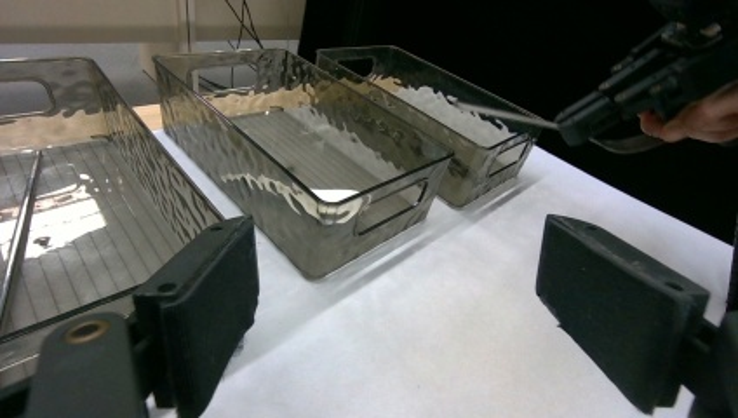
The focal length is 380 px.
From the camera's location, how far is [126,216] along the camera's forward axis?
29.0 centimetres

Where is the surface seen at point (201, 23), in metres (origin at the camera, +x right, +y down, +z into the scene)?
(-0.522, -0.578, 1.166)

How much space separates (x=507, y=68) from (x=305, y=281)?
840mm

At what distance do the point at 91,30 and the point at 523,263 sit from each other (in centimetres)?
120.4

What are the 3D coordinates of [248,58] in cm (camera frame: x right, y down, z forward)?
(-13.7, -17.1, 42.6)

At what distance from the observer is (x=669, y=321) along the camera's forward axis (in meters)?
0.064

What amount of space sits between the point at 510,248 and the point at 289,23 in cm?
129.7

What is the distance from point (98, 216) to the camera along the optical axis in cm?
28.4

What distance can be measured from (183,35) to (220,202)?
3.448ft

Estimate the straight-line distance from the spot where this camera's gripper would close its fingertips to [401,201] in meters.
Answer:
0.273

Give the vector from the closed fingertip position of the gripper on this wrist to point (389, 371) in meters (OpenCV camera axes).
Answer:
(0.003, 0.097, 0.129)

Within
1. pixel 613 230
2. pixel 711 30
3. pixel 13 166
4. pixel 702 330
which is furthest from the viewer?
pixel 613 230

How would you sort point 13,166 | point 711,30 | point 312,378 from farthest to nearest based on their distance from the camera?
1. point 13,166
2. point 711,30
3. point 312,378

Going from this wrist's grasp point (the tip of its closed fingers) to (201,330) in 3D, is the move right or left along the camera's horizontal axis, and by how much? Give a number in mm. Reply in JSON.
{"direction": "left", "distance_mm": 40}

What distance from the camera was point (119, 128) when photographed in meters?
0.319

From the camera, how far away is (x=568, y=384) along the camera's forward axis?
264 mm

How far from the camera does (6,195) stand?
0.923 feet

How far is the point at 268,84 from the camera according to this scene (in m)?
0.462

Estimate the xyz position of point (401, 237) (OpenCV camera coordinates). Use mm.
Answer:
(29, 26, 347)

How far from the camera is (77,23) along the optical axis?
966mm

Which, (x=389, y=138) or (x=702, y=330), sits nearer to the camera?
(x=702, y=330)

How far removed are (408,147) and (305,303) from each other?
18.2 centimetres

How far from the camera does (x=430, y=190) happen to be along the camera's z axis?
338 mm

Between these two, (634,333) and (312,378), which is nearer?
(634,333)

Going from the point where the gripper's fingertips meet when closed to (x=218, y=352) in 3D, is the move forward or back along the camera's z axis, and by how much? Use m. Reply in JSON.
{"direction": "back", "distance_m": 0.038}

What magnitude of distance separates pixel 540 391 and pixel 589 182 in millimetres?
376

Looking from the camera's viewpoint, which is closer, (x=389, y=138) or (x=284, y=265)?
(x=284, y=265)
